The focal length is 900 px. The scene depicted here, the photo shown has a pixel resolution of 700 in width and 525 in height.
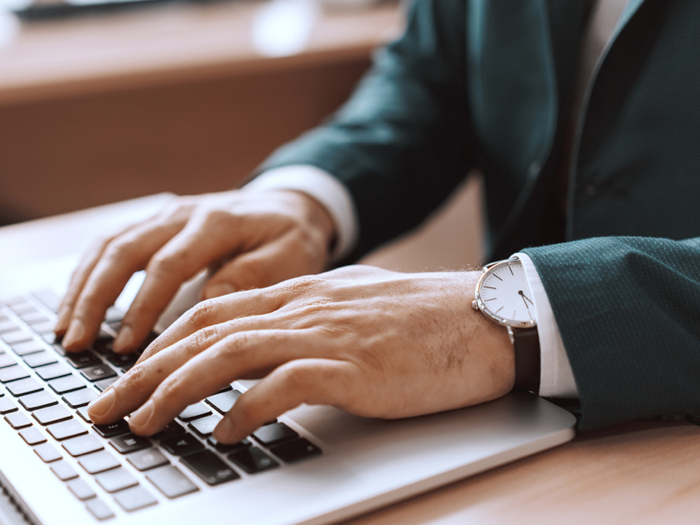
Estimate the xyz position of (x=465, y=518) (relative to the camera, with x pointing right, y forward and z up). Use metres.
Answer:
(0.05, 0.41, -0.12)

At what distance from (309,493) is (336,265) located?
474 mm

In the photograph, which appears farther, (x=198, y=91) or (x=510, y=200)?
(x=198, y=91)

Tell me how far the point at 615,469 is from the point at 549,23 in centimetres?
52

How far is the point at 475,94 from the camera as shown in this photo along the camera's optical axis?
3.26 ft

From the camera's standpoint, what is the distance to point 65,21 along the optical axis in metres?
1.89

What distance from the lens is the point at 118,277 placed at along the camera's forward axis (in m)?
0.60

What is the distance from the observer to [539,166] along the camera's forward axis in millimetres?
890

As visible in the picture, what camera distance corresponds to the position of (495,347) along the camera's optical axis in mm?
491

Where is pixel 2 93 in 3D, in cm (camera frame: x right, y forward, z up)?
(-53, 134, 26)

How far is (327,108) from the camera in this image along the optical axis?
2.13 metres

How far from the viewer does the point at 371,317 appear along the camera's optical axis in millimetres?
485

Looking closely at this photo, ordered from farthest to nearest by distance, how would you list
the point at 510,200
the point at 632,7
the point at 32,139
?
1. the point at 32,139
2. the point at 510,200
3. the point at 632,7

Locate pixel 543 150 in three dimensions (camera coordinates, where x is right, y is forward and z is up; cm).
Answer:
(19, 89, 11)

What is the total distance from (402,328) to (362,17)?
175 cm

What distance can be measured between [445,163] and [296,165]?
0.25 m

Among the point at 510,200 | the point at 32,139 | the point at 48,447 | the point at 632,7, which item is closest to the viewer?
the point at 48,447

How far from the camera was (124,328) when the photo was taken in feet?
1.84

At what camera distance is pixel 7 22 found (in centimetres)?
182

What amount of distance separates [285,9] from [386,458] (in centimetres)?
193

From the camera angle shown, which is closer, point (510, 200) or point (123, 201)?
point (510, 200)

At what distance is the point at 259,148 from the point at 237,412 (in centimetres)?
176
